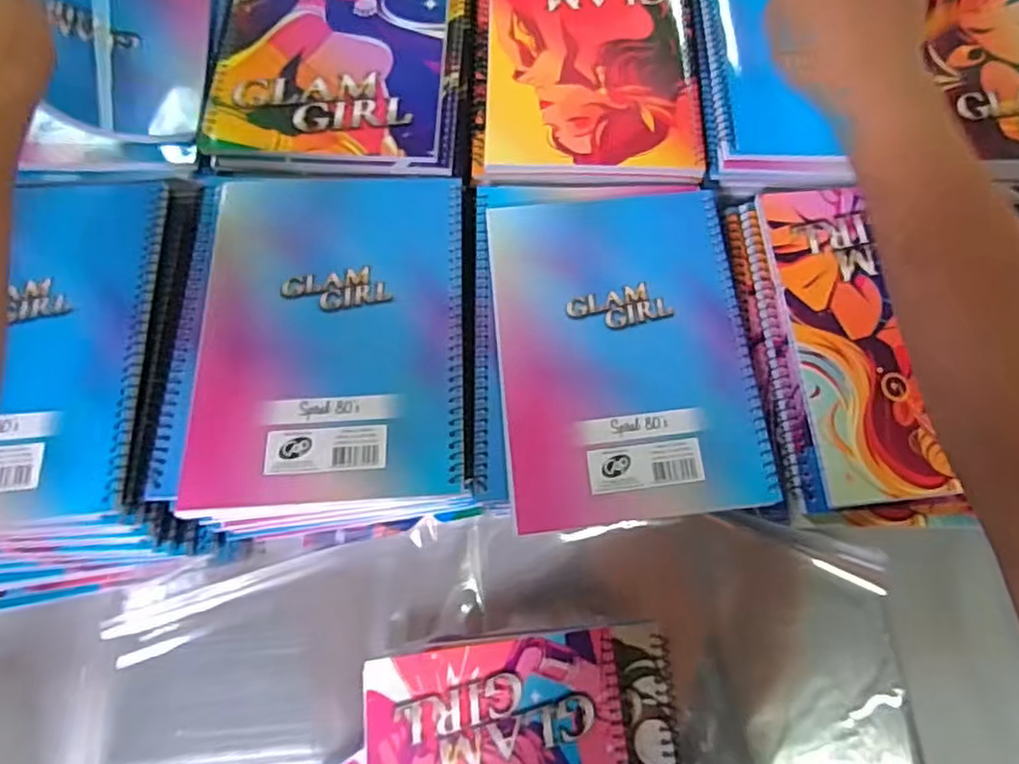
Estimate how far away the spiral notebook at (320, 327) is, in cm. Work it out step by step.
Edges: (320, 178), (320, 509)
Actual size ≈ 19.2 cm
Apparent size = 509 − 178 = 331 px
Focal length ≈ 660 px
Distance = focal length × actual size / apparent size = 660 × 19.2 / 331 = 38.3 cm
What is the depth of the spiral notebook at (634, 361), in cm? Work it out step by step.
Edges: (614, 195), (651, 522)
Actual size ≈ 19.3 cm
Apparent size = √((651 − 614)² + (522 − 195)²) = 329 px
Distance = focal length × actual size / apparent size = 660 × 19.3 / 329 = 38.7 cm
